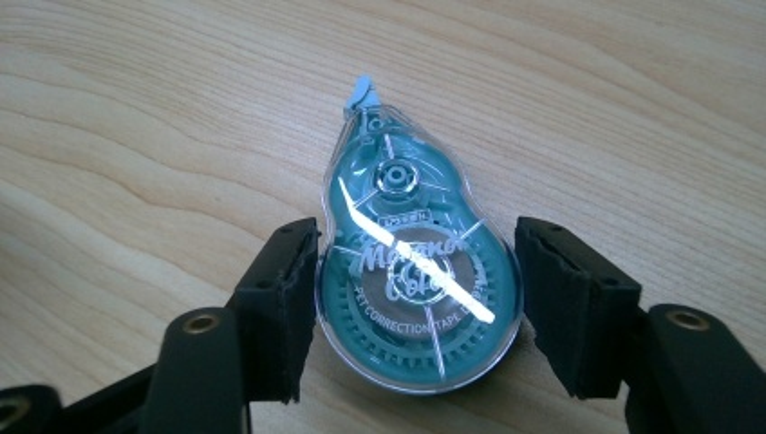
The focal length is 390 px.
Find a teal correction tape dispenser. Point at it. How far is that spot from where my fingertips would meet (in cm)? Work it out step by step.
Where the fingertips would meet: at (413, 239), depth ~ 11.2 cm
Teal correction tape dispenser: at (418, 283), depth ~ 7.7 cm
Forward = object depth - fingertip depth = 7.7 - 11.2 = -3.5 cm
Right of the fingertips ~ -0.2 cm
Down from the fingertips ~ 0.6 cm
Straight-line distance = sqrt(forward**2 + right**2 + down**2) = sqrt((-3.5)**2 + (-0.2)**2 + 0.6**2) = 3.6 cm
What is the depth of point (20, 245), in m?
0.13
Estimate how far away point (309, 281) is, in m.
0.08
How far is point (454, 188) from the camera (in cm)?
8.8
